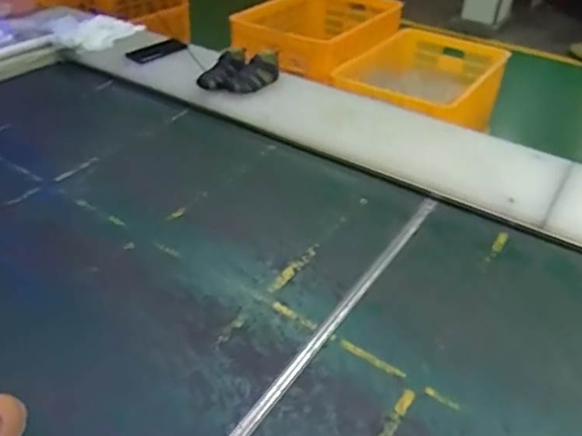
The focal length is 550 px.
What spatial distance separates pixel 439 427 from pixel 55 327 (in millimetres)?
556

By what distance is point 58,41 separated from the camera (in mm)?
1511

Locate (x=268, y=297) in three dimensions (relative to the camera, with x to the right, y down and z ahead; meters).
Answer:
(-0.036, 0.126, 0.866)

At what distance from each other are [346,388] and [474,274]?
328 millimetres

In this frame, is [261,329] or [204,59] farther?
[204,59]

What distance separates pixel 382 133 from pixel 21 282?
0.87 meters

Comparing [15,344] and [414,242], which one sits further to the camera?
[414,242]

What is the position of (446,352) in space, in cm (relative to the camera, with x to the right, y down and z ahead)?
(22.6, 19.5, 79.7)

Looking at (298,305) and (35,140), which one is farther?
(35,140)

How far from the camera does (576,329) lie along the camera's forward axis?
0.83 meters

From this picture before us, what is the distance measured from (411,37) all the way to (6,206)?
1648 millimetres

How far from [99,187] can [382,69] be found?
122.0 centimetres

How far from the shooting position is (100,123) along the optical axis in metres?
1.31

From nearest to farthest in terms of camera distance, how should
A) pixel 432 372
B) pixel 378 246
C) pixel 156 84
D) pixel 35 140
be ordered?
1. pixel 432 372
2. pixel 378 246
3. pixel 35 140
4. pixel 156 84

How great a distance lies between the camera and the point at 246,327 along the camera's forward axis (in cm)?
81.5

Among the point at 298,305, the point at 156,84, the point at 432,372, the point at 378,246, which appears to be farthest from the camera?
the point at 156,84

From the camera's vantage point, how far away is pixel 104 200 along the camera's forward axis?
114.5 cm

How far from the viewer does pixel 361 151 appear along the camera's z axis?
4.521ft

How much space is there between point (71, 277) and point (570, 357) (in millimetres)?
769

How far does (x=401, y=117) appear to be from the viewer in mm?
1336

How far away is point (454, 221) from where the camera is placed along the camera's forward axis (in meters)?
1.04

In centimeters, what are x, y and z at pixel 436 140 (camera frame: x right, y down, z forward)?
(35.5, -18.9, 133.7)

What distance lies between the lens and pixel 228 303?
0.85 metres
